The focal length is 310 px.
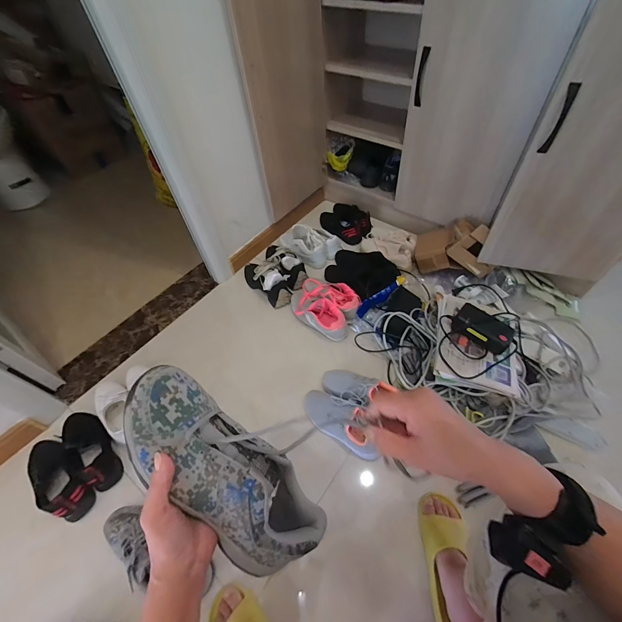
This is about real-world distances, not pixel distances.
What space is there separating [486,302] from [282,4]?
1.099 m

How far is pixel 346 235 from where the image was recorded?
1.328m

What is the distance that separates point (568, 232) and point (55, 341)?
6.110 feet

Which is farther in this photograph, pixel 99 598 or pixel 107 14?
pixel 99 598

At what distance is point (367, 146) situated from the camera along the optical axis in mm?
1314

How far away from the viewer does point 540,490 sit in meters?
0.257

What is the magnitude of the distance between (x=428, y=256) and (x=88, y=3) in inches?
42.90

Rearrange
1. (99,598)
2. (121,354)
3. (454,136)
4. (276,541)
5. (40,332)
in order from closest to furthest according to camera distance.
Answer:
(276,541) < (99,598) < (454,136) < (121,354) < (40,332)

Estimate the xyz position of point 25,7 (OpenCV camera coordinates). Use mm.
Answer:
(-1524, -1625, 1751)

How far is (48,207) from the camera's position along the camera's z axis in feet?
6.434

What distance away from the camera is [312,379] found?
3.327ft

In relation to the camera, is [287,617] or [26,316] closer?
[287,617]

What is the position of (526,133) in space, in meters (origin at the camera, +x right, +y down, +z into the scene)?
(0.621, -0.510, 0.860)

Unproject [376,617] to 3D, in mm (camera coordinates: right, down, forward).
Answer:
(136, 632, 624)

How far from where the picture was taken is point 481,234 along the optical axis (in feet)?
3.328

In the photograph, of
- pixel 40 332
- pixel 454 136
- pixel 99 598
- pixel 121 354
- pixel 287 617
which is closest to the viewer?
pixel 287 617

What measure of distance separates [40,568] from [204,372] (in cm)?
55.4

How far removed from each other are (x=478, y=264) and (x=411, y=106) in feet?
1.899

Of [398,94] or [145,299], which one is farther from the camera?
[145,299]

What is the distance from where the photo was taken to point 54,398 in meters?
0.953

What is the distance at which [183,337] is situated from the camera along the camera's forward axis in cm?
107.7

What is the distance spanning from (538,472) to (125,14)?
3.411 feet

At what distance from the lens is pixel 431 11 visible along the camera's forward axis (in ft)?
2.658
